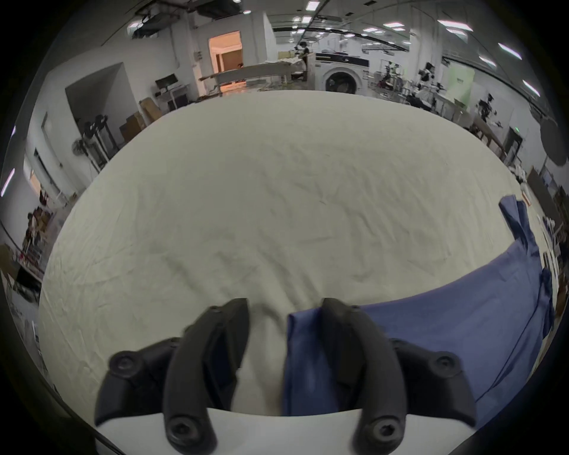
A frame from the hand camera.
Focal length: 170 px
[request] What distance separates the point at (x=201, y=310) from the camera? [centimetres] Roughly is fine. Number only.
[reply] 10
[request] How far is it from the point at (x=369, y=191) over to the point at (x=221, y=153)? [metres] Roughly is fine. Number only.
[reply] 0.21
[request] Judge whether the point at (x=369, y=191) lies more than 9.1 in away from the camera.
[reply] no
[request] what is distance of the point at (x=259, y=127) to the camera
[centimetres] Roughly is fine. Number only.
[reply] 28
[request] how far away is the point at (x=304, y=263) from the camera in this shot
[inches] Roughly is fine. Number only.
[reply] 5
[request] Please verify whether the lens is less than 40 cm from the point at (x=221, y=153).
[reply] yes
